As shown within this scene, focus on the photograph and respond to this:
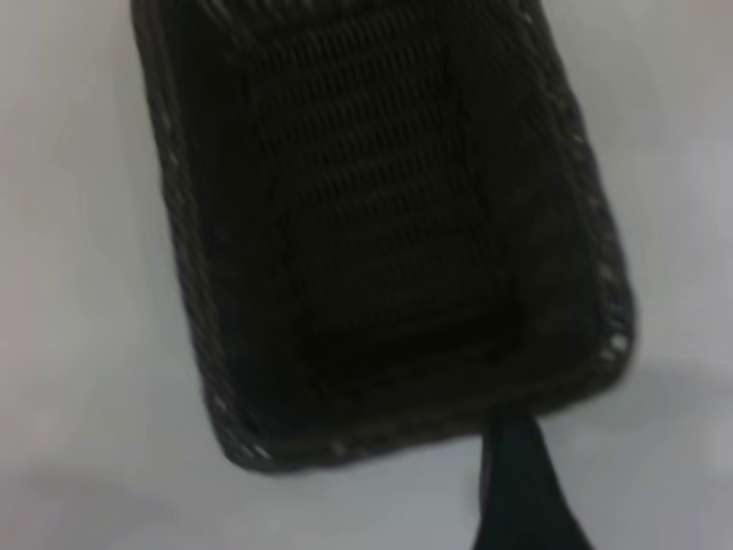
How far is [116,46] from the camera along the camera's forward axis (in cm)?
47.2

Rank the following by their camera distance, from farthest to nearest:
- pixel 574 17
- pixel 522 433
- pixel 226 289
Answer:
pixel 574 17 > pixel 226 289 > pixel 522 433

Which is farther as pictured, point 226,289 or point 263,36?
point 263,36

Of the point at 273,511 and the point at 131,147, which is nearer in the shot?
the point at 273,511

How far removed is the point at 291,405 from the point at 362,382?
5.4 centimetres

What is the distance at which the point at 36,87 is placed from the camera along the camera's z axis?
0.476 metres

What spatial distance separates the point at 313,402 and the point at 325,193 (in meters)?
0.127

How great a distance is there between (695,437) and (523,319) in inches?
4.20

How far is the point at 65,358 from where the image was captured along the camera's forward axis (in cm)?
43.9

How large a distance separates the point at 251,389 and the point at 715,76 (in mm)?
316

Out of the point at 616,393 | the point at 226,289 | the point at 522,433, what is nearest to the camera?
the point at 522,433

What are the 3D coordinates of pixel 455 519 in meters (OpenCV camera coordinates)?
(0.052, 0.131, 0.383)

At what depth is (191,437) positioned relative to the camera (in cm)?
41.7

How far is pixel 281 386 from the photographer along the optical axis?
1.218ft

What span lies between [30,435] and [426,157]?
0.976ft

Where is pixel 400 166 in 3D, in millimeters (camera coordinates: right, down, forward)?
(24, -69, 419)

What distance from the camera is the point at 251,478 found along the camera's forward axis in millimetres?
407

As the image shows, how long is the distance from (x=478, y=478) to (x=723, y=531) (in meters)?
0.125

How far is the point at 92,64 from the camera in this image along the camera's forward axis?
18.59 inches

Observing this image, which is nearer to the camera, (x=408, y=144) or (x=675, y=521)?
(x=675, y=521)

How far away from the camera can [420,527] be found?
0.386 meters

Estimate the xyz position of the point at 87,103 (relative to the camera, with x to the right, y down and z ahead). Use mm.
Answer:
(-181, -118, 467)

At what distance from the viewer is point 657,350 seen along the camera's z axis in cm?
38.2
